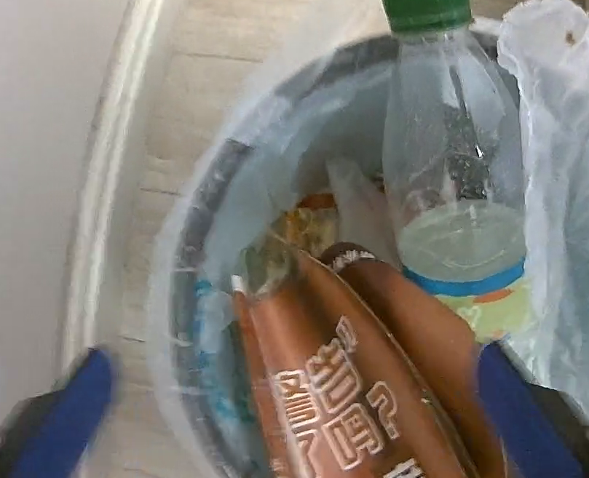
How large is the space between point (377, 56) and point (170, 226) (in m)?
0.11

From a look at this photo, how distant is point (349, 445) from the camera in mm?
179

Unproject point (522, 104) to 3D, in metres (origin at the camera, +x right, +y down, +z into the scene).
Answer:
(0.080, -0.046, 0.137)

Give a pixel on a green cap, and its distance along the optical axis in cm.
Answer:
(428, 5), 13.6 cm

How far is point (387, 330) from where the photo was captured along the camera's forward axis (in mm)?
176

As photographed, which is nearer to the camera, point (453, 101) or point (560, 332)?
point (453, 101)

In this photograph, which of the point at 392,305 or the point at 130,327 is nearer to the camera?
the point at 392,305

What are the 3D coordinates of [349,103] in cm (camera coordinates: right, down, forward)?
(2.4, -5.9, 19.0)

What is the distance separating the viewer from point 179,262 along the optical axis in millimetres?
160

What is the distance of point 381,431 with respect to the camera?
0.17m

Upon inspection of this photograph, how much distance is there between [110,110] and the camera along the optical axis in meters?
0.39

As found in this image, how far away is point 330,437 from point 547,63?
176 mm

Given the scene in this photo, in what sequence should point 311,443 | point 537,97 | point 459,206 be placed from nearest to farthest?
point 537,97 < point 459,206 < point 311,443

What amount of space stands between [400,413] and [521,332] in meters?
0.06

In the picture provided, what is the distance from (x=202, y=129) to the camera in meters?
0.49

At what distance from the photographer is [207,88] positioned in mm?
495

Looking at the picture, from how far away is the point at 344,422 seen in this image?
0.18 meters

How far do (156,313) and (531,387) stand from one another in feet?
0.42

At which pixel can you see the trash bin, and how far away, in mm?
(189,216), 160 mm
